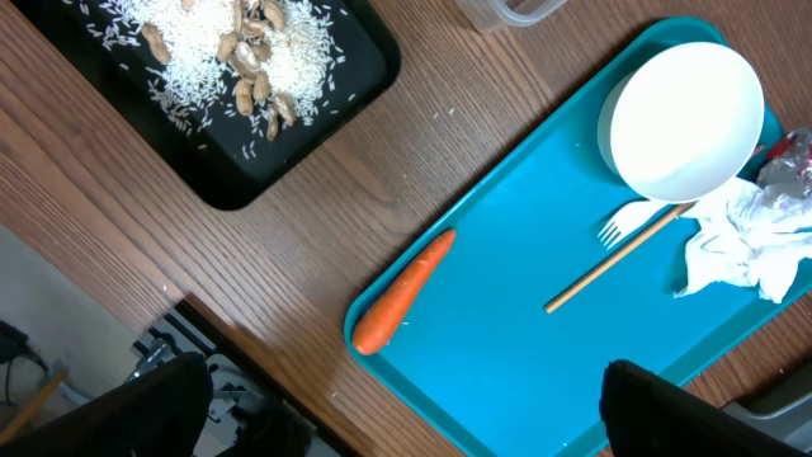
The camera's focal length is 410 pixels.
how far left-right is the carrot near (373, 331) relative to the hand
With respect to the gripper tips, the lateral displacement of the carrot near (373, 331) is 1.2in to the left.
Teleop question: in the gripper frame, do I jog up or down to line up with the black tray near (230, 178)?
In the tool frame, pointing straight at the black tray near (230, 178) requires the gripper to move down.
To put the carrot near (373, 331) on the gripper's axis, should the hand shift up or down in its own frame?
In the gripper frame, pointing straight at the carrot near (373, 331) requires the gripper to move down.
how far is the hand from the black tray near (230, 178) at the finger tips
The gap between the jaw tips and the black tray near (230, 178) is about 11.7in.
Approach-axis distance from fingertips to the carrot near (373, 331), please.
Projected onto the approach axis, the distance from the fingertips to the carrot near (373, 331) comes to 8.4in.
